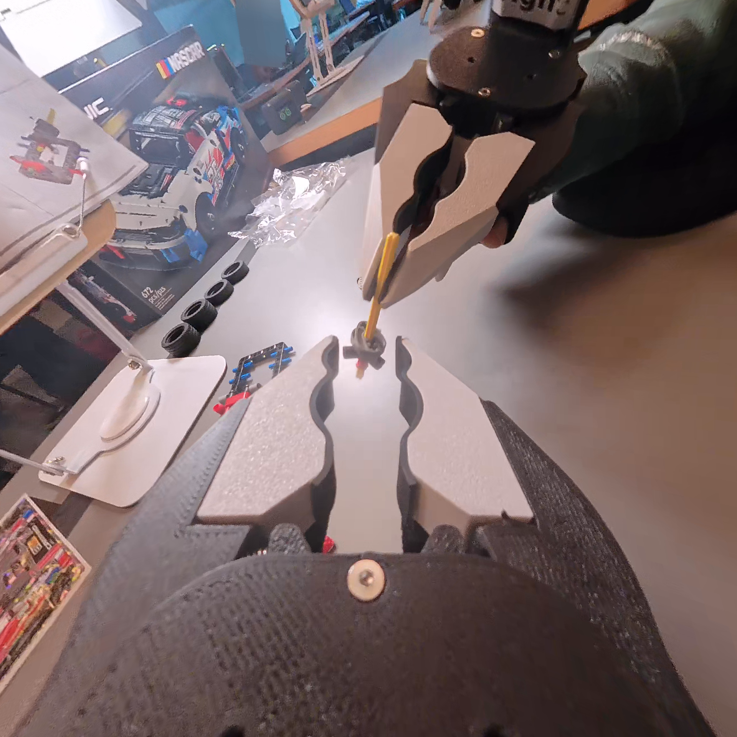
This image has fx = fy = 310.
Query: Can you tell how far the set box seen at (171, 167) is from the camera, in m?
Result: 0.490m
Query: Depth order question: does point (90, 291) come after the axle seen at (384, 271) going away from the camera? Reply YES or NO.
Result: YES
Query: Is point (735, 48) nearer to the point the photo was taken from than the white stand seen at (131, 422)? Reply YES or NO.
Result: YES
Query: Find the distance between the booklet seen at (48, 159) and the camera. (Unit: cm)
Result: 28.2cm
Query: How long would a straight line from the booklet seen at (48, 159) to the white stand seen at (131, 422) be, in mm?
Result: 257mm
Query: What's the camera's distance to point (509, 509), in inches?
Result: 2.6in
